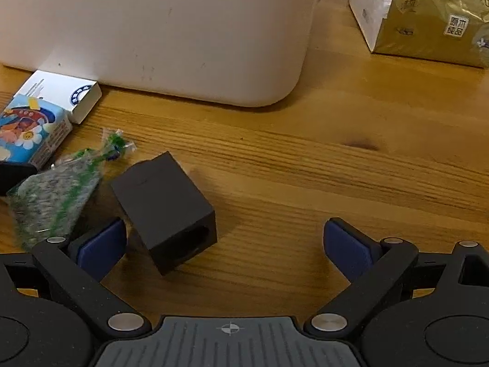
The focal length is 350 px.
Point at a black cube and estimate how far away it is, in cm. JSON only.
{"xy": [164, 210], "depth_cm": 13.6}
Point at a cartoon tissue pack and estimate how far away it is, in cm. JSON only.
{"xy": [21, 132], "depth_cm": 17.9}
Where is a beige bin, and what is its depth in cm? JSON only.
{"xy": [141, 12], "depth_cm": 16.5}
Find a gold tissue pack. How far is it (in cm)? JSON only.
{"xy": [431, 16], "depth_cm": 22.8}
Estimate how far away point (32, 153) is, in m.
0.17
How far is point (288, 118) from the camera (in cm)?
21.6
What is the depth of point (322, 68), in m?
0.25
